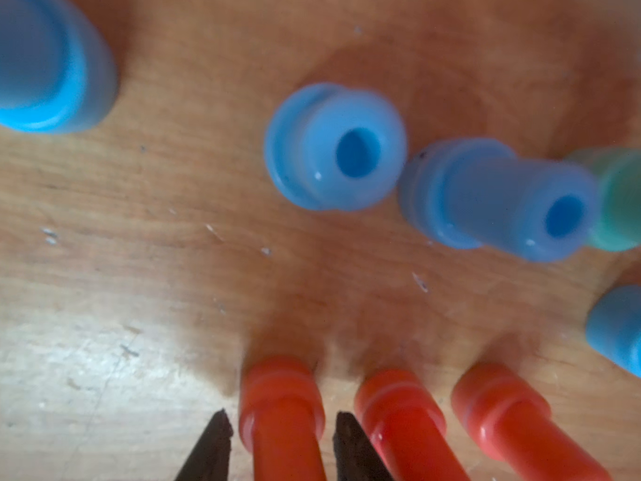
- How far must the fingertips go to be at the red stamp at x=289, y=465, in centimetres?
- The fingertips are 2.1 centimetres from the red stamp at x=289, y=465.
